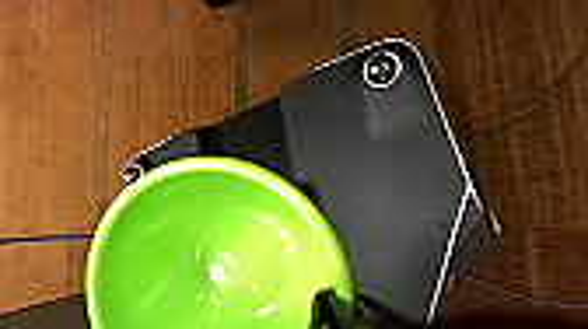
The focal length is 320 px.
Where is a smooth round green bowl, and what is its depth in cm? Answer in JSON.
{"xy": [215, 257], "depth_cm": 15.8}
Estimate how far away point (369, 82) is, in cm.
45.7
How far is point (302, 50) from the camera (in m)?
0.816
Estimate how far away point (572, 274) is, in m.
0.568
